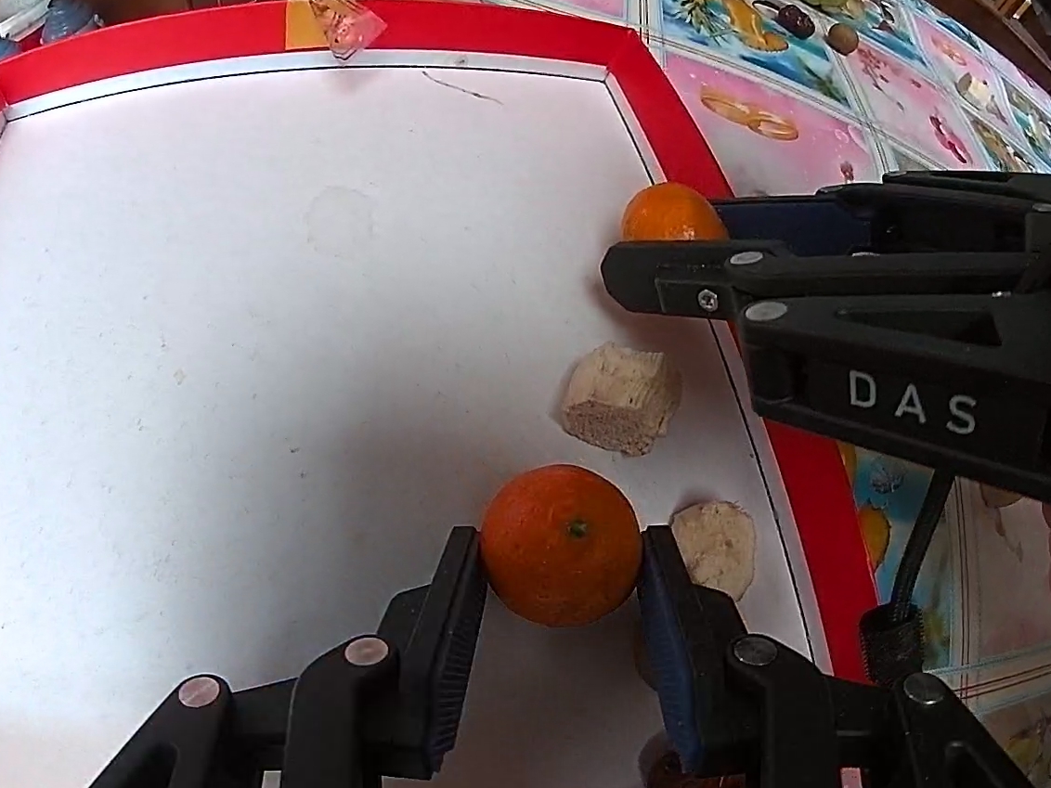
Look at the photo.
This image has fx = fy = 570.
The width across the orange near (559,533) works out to three centimetres.
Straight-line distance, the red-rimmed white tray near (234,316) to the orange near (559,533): ten centimetres.
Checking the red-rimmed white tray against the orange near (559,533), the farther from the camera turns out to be the red-rimmed white tray.
